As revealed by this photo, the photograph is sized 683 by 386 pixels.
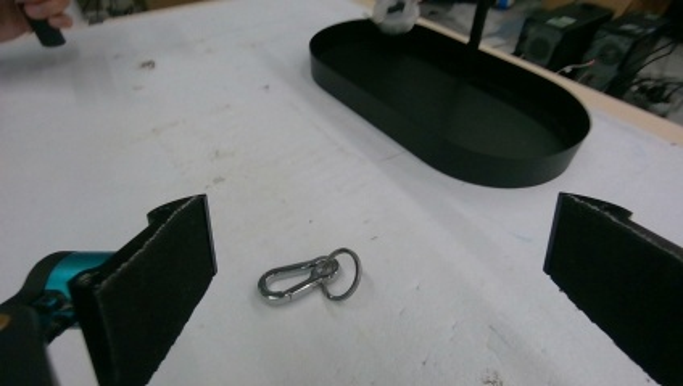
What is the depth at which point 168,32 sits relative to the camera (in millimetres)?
479

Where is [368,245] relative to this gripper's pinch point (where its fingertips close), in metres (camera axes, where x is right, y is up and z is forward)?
(0.008, -0.028, 0.114)

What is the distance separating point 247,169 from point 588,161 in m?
0.280

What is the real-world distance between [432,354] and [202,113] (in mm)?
287

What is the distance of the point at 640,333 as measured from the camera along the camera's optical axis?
0.066 metres

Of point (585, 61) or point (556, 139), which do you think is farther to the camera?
point (585, 61)

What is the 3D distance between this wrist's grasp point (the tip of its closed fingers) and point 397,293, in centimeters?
10.7

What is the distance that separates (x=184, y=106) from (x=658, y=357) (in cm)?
37.0

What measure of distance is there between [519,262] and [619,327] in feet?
0.519

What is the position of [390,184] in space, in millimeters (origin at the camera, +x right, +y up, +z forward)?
(37, 6, 267)

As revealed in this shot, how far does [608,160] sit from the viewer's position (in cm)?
29.0

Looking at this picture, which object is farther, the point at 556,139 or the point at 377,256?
the point at 556,139

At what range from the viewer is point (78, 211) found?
245mm

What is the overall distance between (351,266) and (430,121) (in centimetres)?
17.5

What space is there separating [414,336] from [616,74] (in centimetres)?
168.0

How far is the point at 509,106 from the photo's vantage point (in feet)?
1.132

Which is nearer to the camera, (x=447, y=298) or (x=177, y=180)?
(x=447, y=298)

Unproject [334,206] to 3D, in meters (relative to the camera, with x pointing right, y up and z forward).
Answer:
(-0.005, -0.010, 0.251)

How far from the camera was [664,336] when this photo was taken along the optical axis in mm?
63

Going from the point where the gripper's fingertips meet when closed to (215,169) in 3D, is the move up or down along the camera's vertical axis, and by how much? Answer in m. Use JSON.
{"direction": "up", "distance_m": 0.025}

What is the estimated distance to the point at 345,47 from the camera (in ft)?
1.434

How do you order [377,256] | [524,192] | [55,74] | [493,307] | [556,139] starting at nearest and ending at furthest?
1. [493,307]
2. [377,256]
3. [524,192]
4. [556,139]
5. [55,74]

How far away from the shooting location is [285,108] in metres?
0.342

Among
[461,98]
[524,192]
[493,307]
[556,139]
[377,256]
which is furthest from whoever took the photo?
[461,98]

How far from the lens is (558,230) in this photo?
8.3cm

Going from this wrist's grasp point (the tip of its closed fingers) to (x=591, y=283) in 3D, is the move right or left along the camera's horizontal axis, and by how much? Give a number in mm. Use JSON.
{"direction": "right", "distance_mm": 46}

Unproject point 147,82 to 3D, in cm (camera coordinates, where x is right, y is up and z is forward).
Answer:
(-21.1, 11.9, 37.8)
